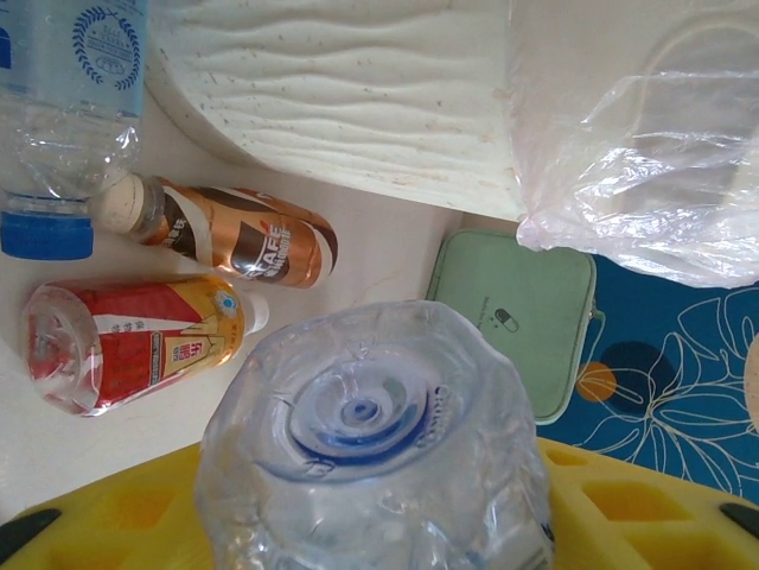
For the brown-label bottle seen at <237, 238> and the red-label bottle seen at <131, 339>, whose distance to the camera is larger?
the brown-label bottle
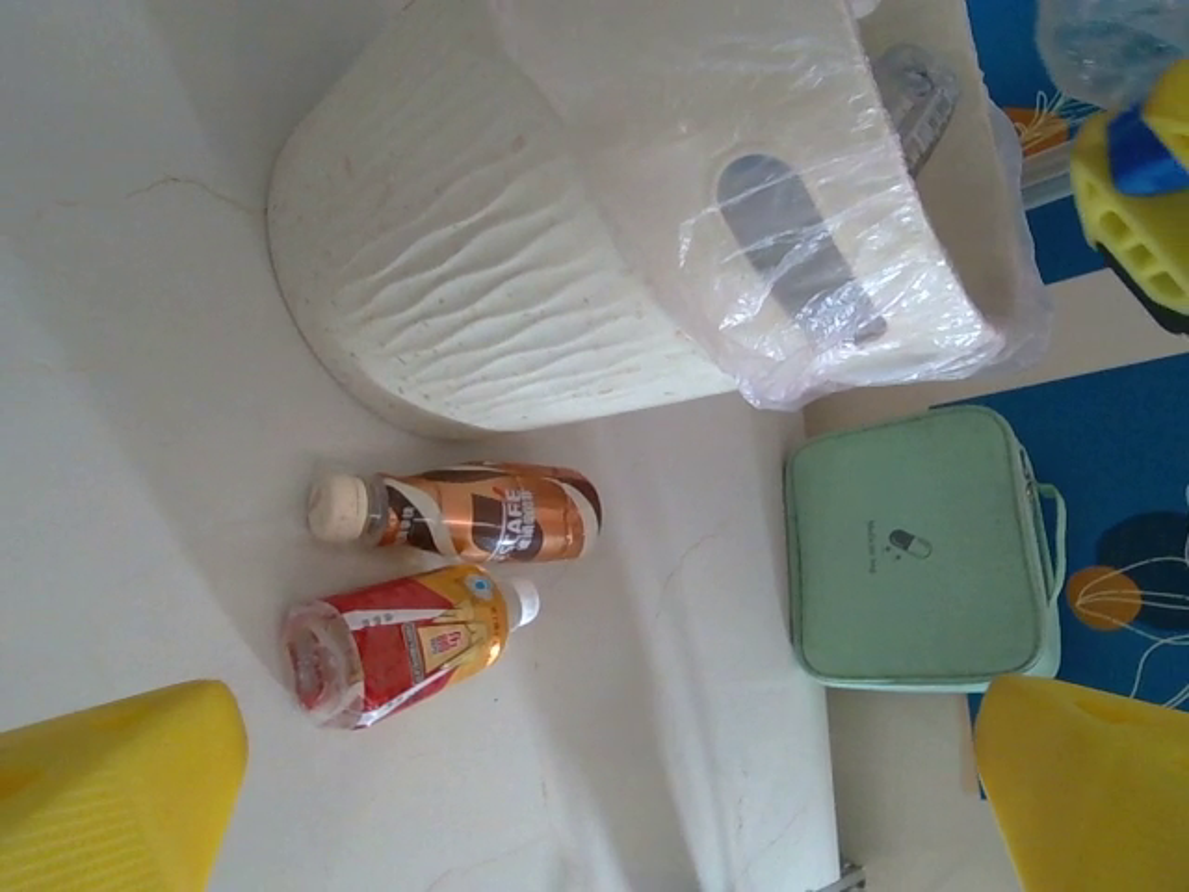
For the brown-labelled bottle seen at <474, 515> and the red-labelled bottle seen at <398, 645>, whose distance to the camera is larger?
the brown-labelled bottle
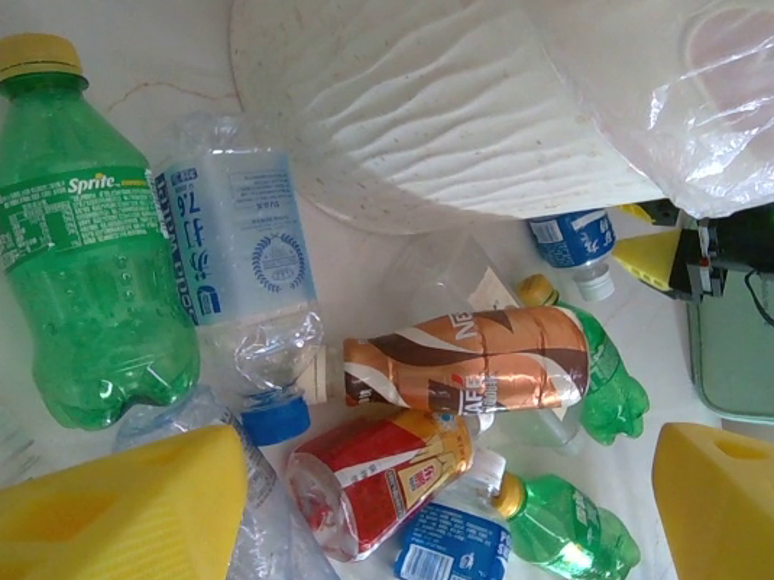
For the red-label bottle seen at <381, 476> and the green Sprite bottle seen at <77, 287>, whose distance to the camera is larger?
the red-label bottle
